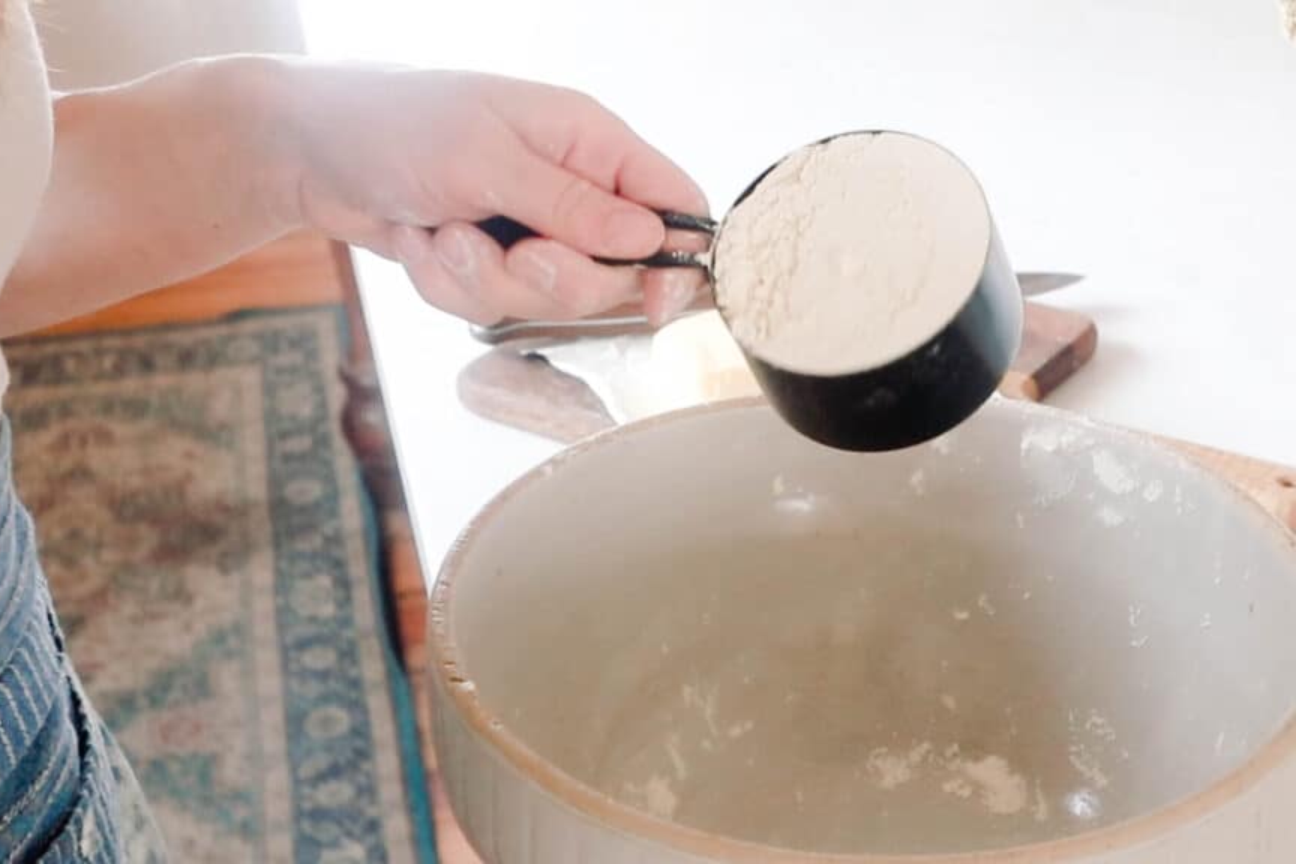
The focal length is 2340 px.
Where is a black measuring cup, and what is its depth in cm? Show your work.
Location: (887, 384)
Edges: (480, 224), (996, 380)
Size in pixels = √((996 − 480)² + (380 − 224)²) = 539 px
True size ≈ 14.4 cm
Distance from the camera = focal length × true size ÷ size in pixels = 2340 × 14.4 ÷ 539 = 62.5 cm
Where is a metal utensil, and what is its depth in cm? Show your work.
Location: (641, 321)
Edges: (470, 330), (1079, 275)
Size in pixels = √((1079 − 470)² + (330 − 275)²) = 611 px
True size ≈ 24.4 cm
Distance from the camera = focal length × true size ÷ size in pixels = 2340 × 24.4 ÷ 611 = 93.4 cm
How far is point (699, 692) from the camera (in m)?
0.668
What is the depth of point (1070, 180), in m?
1.034
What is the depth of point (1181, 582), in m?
0.619
